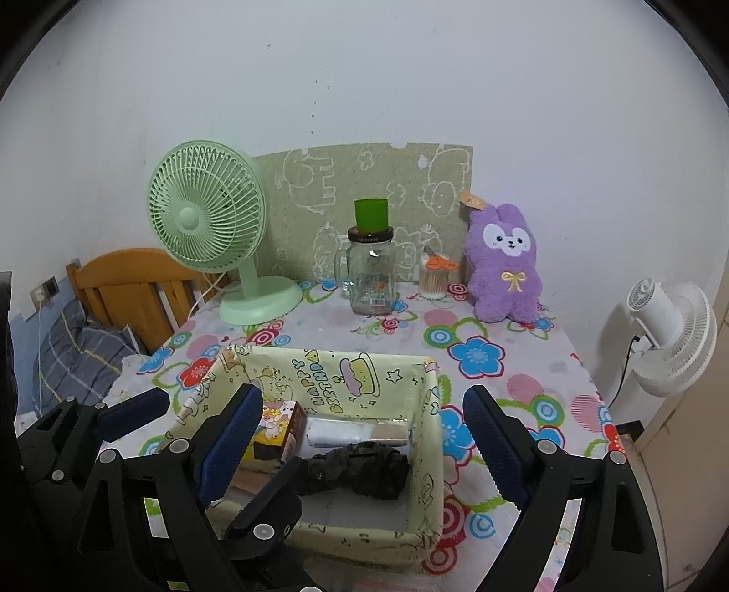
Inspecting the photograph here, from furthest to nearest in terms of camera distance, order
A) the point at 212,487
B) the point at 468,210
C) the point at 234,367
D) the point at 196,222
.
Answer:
1. the point at 468,210
2. the point at 196,222
3. the point at 234,367
4. the point at 212,487

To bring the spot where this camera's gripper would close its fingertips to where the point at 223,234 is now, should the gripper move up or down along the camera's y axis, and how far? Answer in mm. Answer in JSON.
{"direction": "up", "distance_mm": 145}

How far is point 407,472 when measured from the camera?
0.21 meters

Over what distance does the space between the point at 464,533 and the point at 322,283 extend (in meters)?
0.51

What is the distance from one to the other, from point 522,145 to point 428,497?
56.8 centimetres

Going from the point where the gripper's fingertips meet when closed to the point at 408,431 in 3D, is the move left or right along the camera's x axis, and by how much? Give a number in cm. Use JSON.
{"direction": "right", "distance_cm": 4.3}

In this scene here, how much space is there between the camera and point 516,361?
0.35m

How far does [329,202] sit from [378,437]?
1.464ft

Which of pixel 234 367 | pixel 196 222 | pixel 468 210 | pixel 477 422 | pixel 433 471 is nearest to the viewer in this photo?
pixel 477 422

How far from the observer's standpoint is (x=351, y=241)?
0.42m

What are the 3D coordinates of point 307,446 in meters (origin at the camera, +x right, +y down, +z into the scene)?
(-0.054, 0.131, 0.249)

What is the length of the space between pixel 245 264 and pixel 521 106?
0.61 meters

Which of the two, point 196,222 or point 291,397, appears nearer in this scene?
point 291,397

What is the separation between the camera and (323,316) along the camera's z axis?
48.3 cm

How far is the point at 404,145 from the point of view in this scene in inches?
17.61

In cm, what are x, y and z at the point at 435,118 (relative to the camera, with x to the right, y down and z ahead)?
(13.3, -35.1, 40.9)

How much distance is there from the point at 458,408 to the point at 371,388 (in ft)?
0.39

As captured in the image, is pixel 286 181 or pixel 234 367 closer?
pixel 234 367

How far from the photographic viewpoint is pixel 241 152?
30.3 cm

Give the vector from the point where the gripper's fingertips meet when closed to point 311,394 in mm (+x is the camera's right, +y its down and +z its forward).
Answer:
(-50, 43, 129)

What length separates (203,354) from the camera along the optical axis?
1.313 feet

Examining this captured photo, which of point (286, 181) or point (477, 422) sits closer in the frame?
point (477, 422)

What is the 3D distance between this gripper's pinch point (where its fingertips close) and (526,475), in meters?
0.08

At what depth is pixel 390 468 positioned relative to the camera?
203 mm

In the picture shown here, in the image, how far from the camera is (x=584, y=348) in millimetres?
597

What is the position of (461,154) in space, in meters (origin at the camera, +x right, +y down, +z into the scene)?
(0.183, -0.292, 0.437)

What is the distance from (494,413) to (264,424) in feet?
0.70
